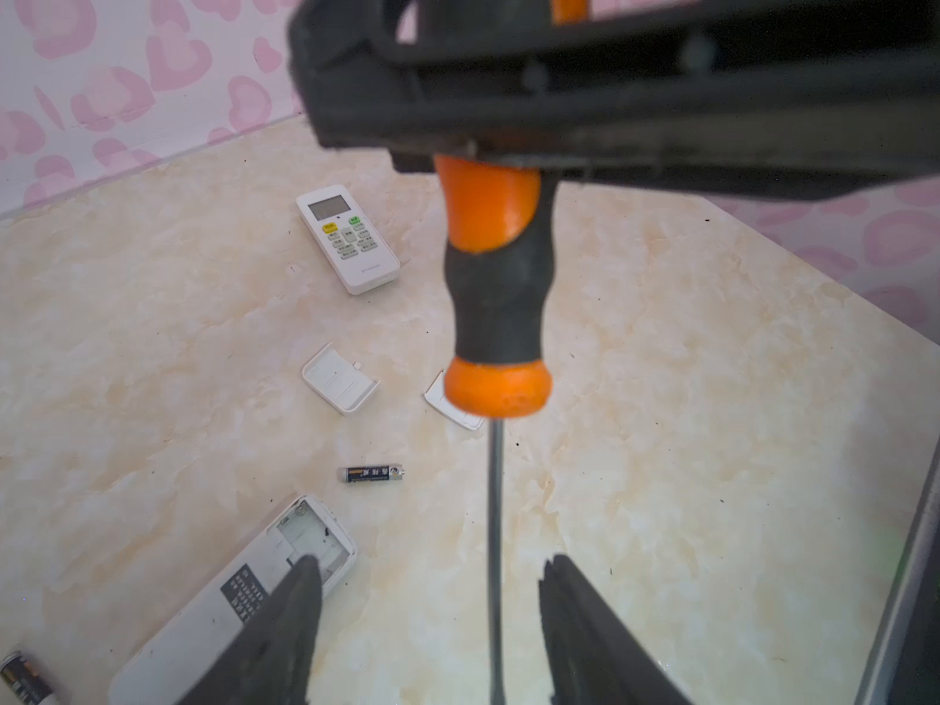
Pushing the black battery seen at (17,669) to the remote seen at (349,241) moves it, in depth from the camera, farther
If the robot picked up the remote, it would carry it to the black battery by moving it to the left in the frame.
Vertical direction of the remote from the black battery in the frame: up
